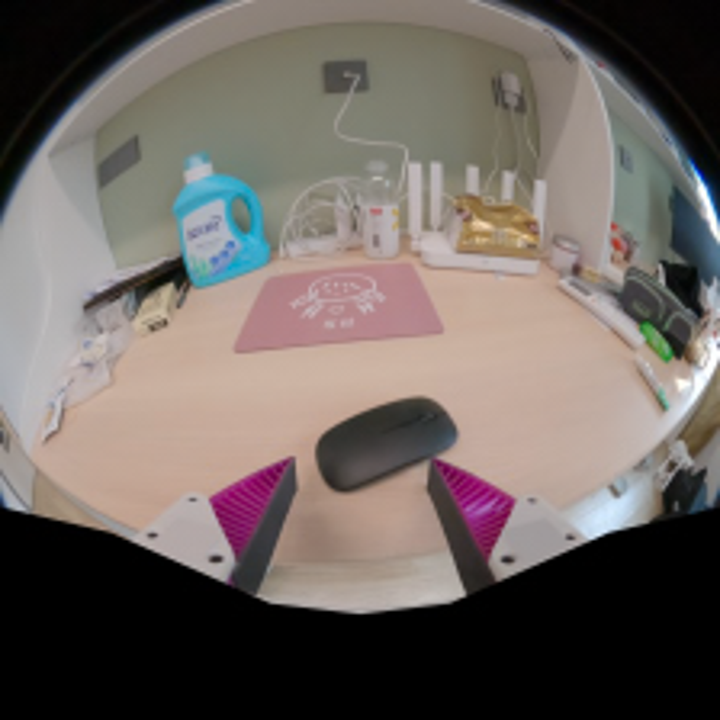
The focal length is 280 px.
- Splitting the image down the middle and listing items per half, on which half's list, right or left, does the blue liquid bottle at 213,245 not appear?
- right
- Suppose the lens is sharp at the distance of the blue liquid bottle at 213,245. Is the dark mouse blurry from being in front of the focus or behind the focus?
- in front of the focus
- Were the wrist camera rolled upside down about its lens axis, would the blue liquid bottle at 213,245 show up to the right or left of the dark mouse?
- right
